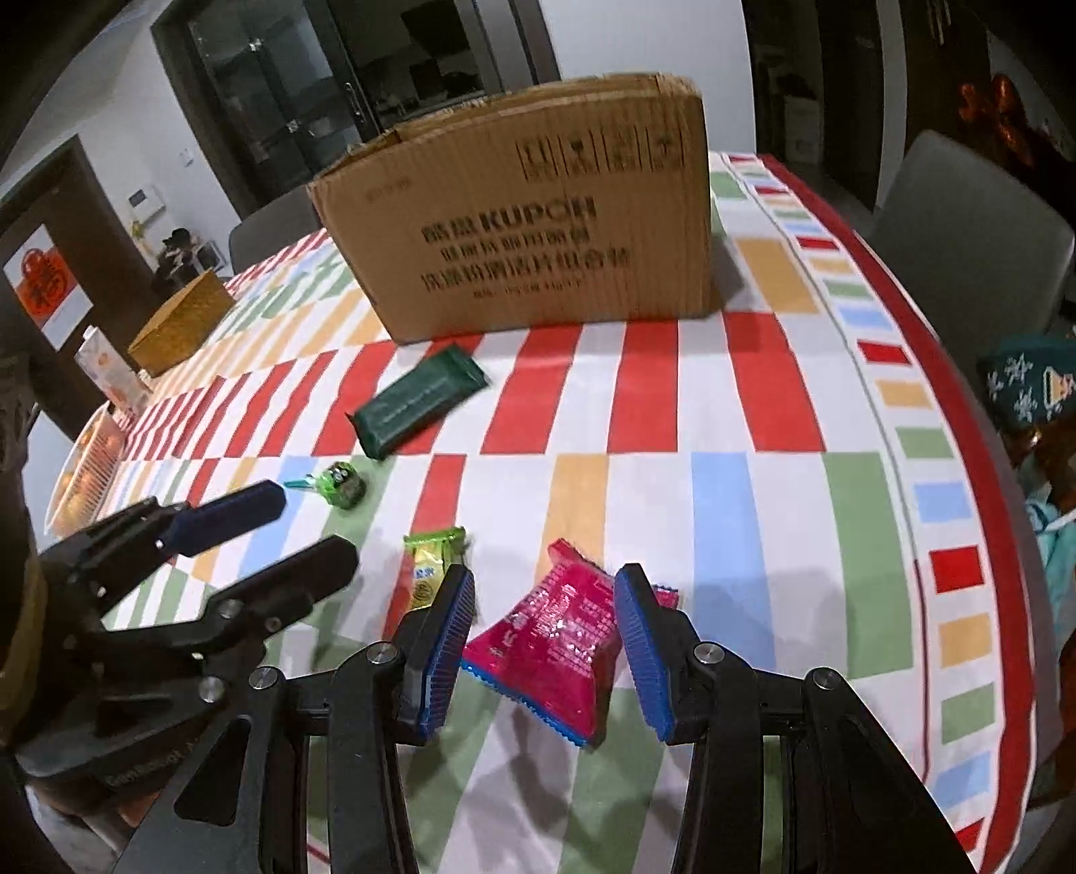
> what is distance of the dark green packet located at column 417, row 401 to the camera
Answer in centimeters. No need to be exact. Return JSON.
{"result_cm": 25}
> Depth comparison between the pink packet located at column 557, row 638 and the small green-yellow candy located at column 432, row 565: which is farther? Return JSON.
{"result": "small green-yellow candy"}
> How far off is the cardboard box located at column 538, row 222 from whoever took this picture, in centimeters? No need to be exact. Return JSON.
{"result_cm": 20}
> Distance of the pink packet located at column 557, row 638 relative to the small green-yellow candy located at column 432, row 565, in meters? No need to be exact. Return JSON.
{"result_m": 0.07}
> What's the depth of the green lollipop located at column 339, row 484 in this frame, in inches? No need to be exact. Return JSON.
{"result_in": 8}
